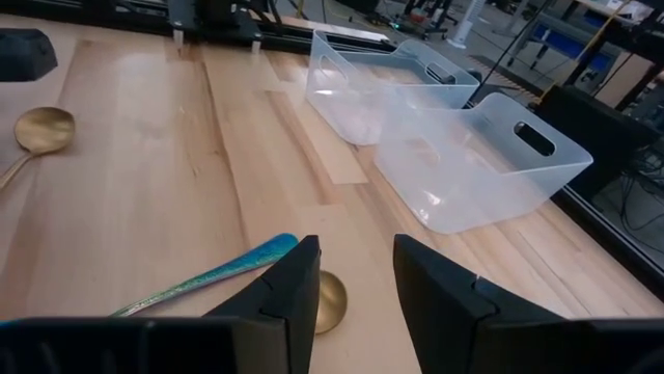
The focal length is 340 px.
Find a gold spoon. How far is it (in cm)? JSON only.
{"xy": [333, 296], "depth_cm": 21.8}
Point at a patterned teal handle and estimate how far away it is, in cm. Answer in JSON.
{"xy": [271, 250], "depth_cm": 24.7}
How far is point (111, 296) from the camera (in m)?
0.195
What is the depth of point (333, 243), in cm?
27.4
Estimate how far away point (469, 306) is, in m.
0.063
